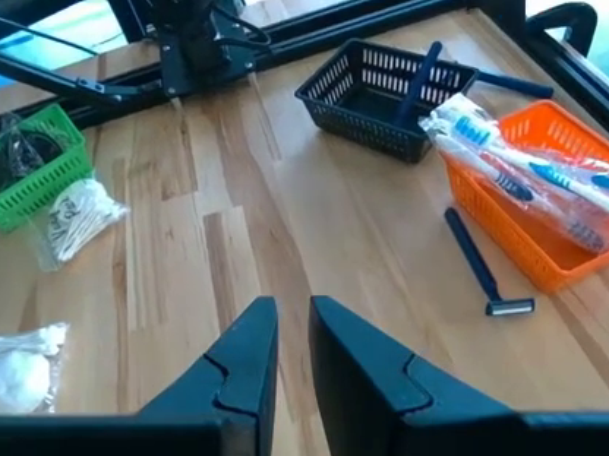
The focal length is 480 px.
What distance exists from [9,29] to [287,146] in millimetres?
609

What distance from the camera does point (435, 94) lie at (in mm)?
529

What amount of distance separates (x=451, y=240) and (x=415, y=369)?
0.389 metres

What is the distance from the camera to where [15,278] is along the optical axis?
48.8 cm

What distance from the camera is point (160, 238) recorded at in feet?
1.619

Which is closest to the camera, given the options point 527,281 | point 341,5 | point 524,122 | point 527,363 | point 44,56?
point 527,363

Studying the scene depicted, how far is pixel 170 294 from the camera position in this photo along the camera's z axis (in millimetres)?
450

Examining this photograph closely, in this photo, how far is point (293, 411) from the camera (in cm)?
37.0

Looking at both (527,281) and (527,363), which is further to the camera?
(527,281)

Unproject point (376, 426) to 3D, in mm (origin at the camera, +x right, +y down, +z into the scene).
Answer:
(10, 27, 66)

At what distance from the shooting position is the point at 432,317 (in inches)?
15.83

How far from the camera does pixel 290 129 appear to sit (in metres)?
0.564

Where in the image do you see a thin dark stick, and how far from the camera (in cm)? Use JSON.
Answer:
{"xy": [479, 266], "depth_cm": 41.8}

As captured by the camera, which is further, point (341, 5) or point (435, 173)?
point (341, 5)

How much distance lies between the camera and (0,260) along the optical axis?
506 millimetres

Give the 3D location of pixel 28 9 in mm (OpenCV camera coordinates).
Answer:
(-494, -393, 798)

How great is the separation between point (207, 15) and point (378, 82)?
223 millimetres

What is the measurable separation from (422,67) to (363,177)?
0.437 feet
